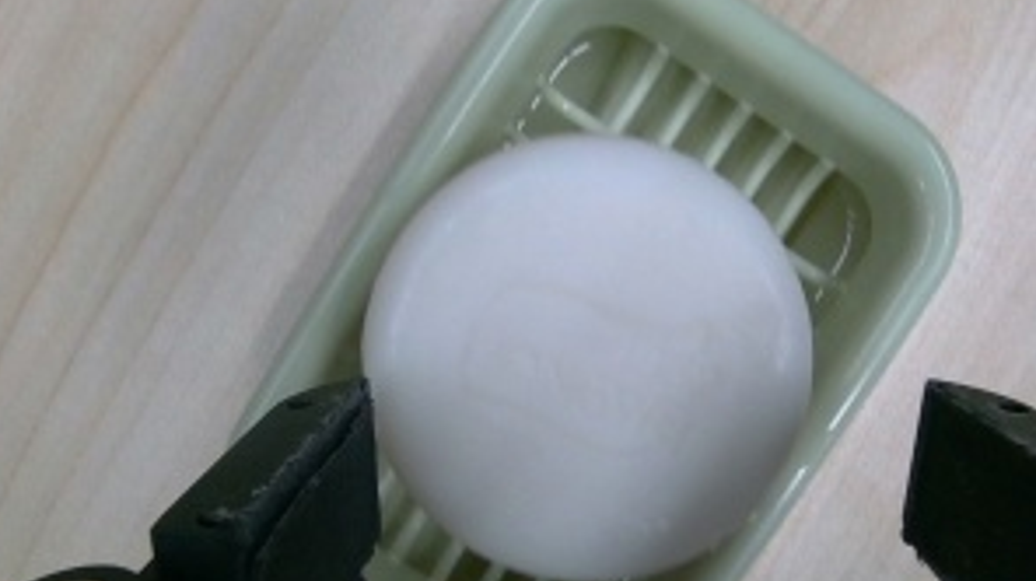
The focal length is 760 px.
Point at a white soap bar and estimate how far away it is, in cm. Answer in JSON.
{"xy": [586, 344], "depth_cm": 10.5}
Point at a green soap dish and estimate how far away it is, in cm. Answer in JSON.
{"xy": [624, 50], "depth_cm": 14.1}
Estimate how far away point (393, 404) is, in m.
0.101
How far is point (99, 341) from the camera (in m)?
0.154
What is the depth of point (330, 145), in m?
0.152
